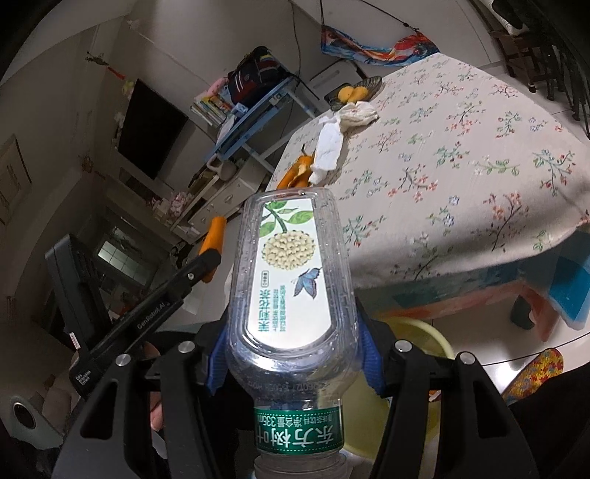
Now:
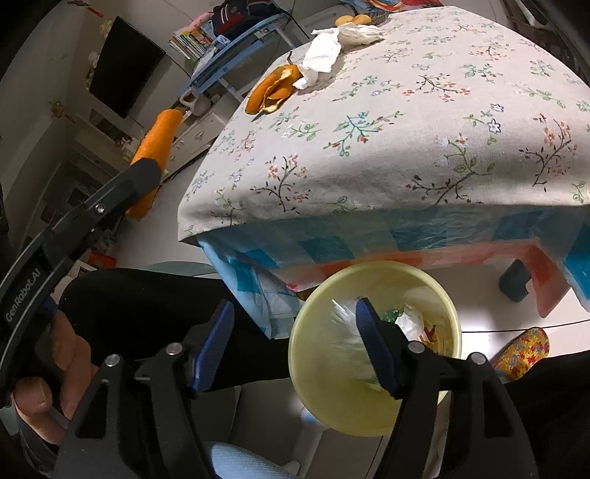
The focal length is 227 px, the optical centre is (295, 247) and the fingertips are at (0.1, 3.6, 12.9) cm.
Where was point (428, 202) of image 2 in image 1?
[408, 279]
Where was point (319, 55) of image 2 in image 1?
[326, 150]
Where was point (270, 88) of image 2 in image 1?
[290, 183]
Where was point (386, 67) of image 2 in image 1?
[379, 160]
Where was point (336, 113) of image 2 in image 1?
[341, 214]
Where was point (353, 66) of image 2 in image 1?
[355, 155]
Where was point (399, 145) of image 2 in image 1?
[381, 247]
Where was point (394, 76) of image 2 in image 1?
[384, 172]
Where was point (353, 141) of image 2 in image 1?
[351, 245]
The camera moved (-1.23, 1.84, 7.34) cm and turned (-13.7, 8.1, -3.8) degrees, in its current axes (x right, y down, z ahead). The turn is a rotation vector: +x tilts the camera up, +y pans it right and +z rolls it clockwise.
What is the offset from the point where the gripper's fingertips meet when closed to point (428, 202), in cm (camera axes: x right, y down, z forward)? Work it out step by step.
Match in image 1: (408, 279)
Lens distortion: too large to triangulate
Depth by eye ≈ 12.8 cm
Right of the camera ≈ 8.7 cm
Down from the camera ≈ -3.0 cm
From the fingertips = (right, down, depth) - fingertips = (8.7, -3.0, 12.8) - (0.1, 3.6, 12.9) = (8.6, -6.6, -0.1) cm
Between the fingers? no
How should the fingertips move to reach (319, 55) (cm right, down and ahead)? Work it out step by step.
Match in image 1: (326, 150)
Lens distortion: too large to triangulate
Depth by eye ≈ 18.9 cm
Right of the camera ≈ 2.8 cm
Down from the camera ≈ -22.1 cm
From the fingertips = (right, down, depth) - fingertips = (2.8, -22.1, 18.9) - (0.1, 3.6, 12.9) = (2.7, -25.7, 6.0) cm
Between the fingers? no
